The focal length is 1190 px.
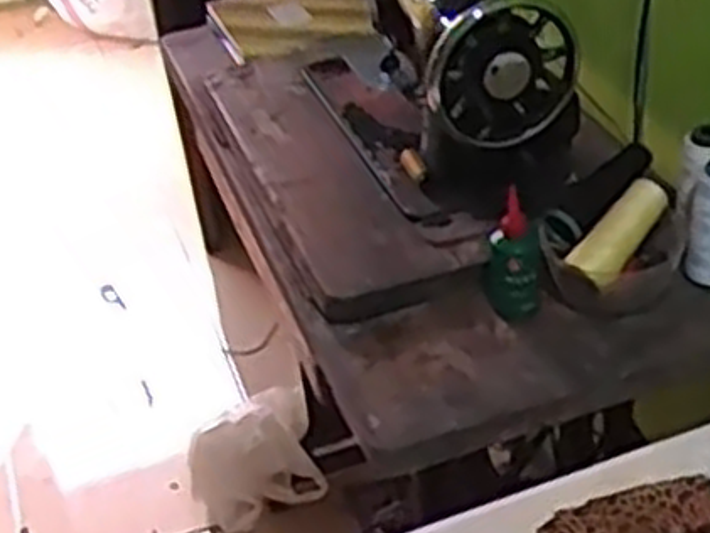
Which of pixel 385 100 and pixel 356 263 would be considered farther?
pixel 385 100

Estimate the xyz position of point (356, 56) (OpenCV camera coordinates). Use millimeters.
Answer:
(2, -267, 1508)

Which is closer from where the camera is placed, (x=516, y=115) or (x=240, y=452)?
(x=516, y=115)

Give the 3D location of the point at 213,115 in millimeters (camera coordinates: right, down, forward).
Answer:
(-173, -184, 1459)

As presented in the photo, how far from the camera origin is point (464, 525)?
0.82m

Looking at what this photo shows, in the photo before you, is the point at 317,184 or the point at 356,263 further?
the point at 317,184

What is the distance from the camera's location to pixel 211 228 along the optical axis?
253.7 cm

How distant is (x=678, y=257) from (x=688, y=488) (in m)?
0.27

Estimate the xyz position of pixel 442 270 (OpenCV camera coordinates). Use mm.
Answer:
(79, 4, 1073)

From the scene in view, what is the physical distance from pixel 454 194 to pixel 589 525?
418 mm

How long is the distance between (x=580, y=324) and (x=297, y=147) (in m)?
0.43

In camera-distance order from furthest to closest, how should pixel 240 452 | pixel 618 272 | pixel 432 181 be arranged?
pixel 240 452 → pixel 432 181 → pixel 618 272

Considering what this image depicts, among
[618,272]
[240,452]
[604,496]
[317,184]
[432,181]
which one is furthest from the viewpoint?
[240,452]

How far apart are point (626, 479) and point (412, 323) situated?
275mm

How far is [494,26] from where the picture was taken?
1.01m

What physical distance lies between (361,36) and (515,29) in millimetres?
567

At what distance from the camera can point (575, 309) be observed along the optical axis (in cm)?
104.5

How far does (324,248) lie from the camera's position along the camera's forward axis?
1102 millimetres

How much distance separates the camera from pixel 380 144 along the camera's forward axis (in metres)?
1.27

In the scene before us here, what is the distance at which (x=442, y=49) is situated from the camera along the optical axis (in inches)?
39.89

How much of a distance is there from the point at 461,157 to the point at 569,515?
40.0 cm

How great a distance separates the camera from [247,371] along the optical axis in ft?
7.89

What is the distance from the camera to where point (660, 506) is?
0.79 metres
